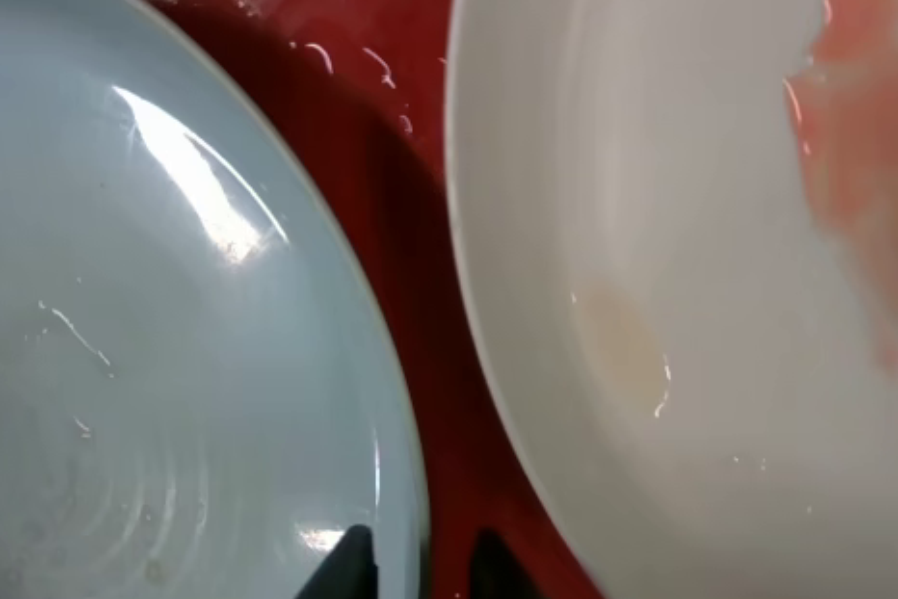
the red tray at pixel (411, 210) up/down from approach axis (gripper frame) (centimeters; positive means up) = +5
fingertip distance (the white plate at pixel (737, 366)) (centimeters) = 5
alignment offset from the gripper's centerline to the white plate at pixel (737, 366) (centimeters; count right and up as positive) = +5, +3
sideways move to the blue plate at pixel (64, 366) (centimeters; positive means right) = -7
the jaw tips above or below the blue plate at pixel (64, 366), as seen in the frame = below
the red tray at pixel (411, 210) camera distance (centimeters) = 10
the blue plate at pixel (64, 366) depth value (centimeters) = 12
